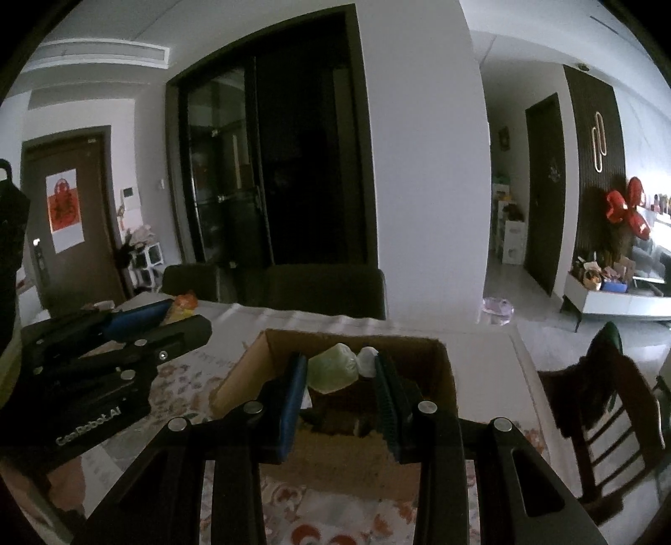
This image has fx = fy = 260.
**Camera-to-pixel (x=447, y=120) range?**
95.9cm

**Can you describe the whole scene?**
A wide-angle view shows a room with white walls, dark doors and a table covered with a patterned cloth. A black gripper reaches over an open cardboard box on the table, with a pale green item between its jaws. Dark chairs stand around the table, and red decorations are visible on the right.

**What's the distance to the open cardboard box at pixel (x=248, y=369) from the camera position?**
28.5cm

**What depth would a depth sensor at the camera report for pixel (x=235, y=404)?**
24.9cm

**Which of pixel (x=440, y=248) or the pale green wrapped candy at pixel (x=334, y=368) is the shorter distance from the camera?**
The pale green wrapped candy at pixel (x=334, y=368)

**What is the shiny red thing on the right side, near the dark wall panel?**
A red balloon decoration

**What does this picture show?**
A black gripper holds a small pale green item over an open cardboard box on a table in a home.

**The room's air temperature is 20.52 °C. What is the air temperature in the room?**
The air temperature in the room is 20.52 °C.

